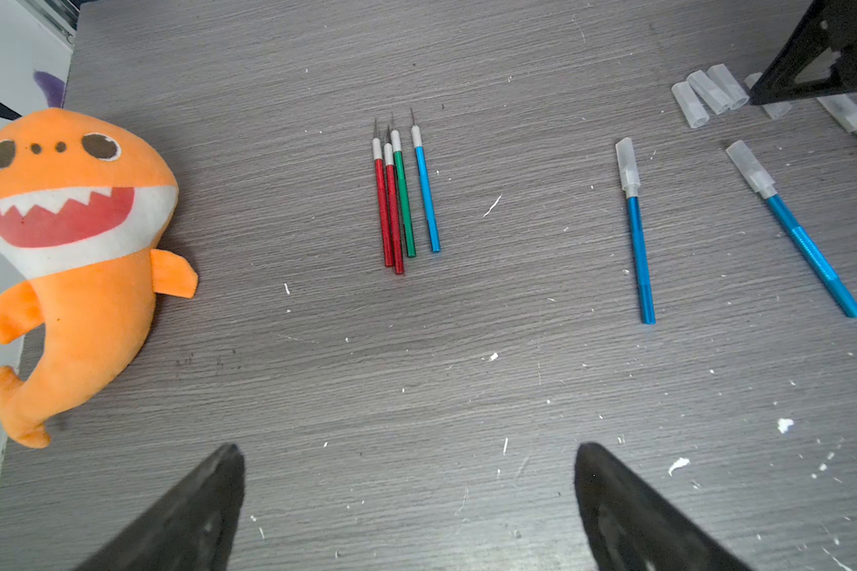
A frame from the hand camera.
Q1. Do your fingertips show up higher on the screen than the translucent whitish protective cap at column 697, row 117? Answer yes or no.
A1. no

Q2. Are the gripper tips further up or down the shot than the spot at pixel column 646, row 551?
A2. up

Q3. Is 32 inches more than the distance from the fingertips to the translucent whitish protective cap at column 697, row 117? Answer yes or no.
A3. yes

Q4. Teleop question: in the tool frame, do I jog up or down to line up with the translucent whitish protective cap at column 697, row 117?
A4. up

